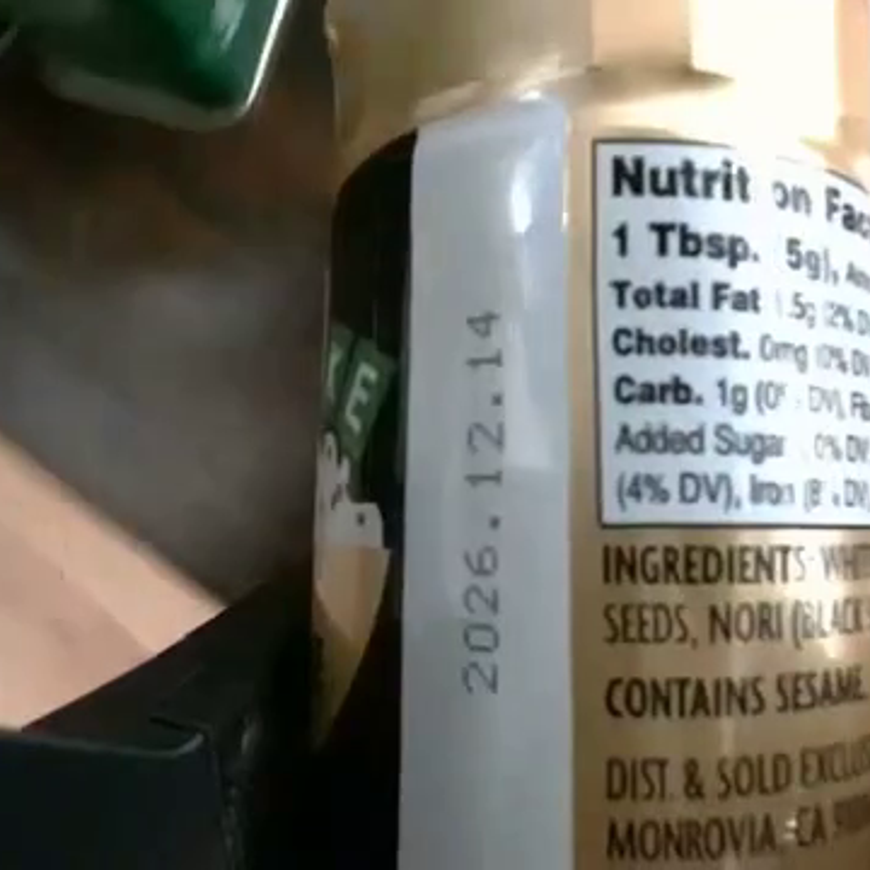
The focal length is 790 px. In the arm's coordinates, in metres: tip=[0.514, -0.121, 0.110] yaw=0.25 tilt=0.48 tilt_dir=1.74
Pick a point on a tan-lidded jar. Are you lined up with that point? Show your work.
Tan-lidded jar: pixel (680, 486)
Where the gripper would land: (578, 571)
Offset right in the picture ≈ 0.001 m
Offset up in the picture ≈ 0.009 m
Picture right, in the arm's axes = (cos(yaw), sin(yaw)) = (cos(0.25), sin(0.25)) = (0.969, 0.247)
Picture up, in the arm's axes = (-sin(yaw), cos(yaw)) = (-0.247, 0.969)
Move = offset right × picture right + offset up × picture up = 0.001 × (0.969, 0.247) + 0.009 × (-0.247, 0.969) = (-0.001, 0.009) m
Goal = tip + move = (0.514, -0.121) + (-0.001, 0.009) = (0.513, -0.112) m
Distance to move = √((-0.001)² + 0.009²) = 0.009 m
Lined up (within 0.02 m)? 0.009 < 0.02, so yes
